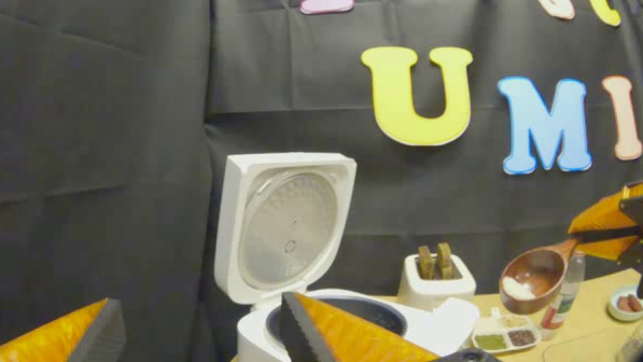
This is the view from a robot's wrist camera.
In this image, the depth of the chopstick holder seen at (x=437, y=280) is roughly 59.5 cm.
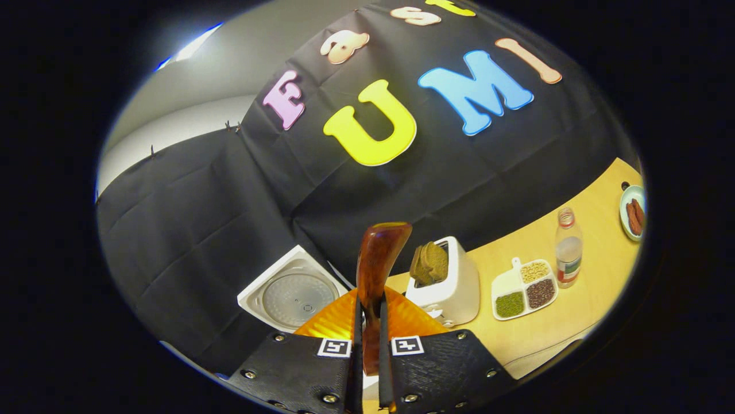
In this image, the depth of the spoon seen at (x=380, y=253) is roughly 9.5 cm.
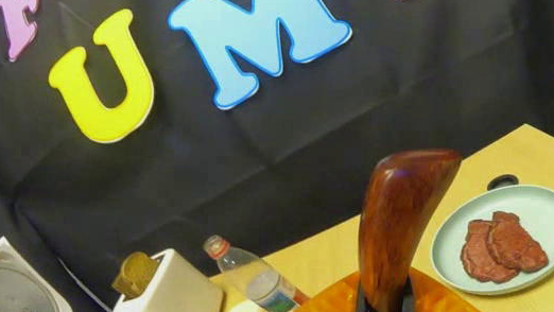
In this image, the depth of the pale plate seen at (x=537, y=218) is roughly 35.3 cm.
